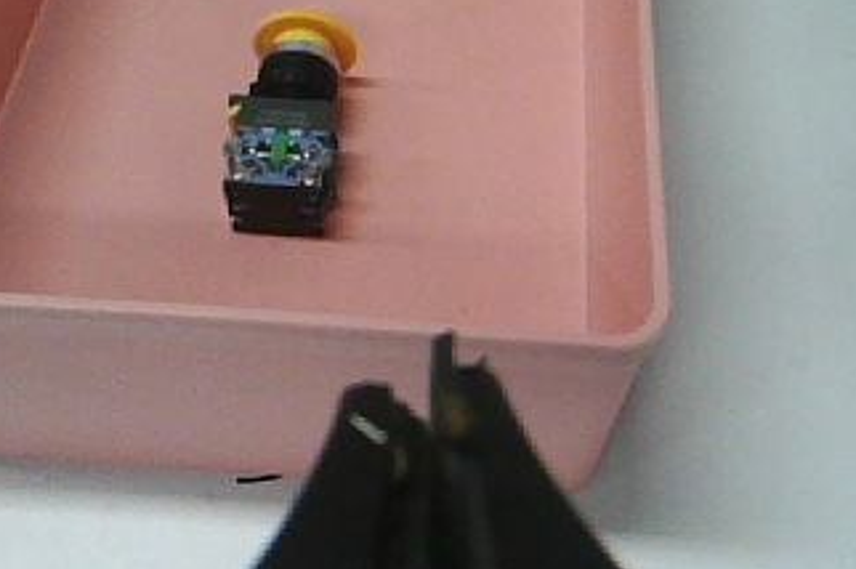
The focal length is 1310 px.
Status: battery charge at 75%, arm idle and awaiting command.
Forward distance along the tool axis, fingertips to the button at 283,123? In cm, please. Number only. 31.7
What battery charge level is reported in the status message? 75%
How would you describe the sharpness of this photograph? Somewhat soft and blurry
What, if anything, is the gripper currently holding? The gripper does not appear to be holding anything.
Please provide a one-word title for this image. Workspace
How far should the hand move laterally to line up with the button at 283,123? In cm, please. 4.6 left
